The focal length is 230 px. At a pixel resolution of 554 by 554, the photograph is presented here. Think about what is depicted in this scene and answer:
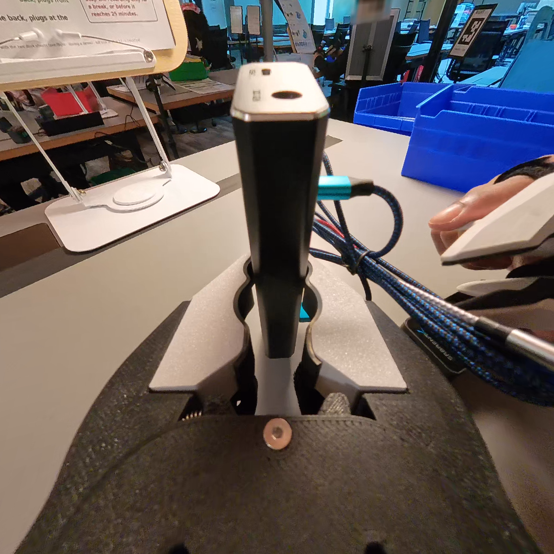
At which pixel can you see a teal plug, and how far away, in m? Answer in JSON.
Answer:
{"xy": [332, 188], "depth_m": 0.085}

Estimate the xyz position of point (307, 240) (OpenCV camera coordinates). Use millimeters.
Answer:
(11, -14, 87)

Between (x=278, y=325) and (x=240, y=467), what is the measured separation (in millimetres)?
87

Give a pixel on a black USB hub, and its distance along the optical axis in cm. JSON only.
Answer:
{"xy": [277, 192], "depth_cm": 6.9}

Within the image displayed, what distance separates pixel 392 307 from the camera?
22.9cm

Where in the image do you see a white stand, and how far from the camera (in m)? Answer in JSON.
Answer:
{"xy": [132, 204], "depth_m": 0.347}

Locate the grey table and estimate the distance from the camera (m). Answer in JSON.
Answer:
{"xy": [90, 314], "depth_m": 0.227}

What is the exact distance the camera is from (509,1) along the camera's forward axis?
13.090 feet

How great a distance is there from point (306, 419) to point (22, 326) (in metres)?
0.297

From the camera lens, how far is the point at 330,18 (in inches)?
181.50

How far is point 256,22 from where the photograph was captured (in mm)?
3827

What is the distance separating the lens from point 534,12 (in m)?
3.838

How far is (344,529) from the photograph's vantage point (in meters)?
0.039

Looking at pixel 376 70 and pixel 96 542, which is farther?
pixel 376 70

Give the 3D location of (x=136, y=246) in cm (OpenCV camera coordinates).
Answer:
(-17.9, -3.9, 29.5)

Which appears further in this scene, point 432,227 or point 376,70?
point 376,70

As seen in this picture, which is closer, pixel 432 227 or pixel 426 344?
pixel 432 227

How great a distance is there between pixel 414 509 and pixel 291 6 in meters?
3.305

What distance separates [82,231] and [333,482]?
39.5cm

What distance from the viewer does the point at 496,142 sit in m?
0.313

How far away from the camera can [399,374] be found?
0.067m
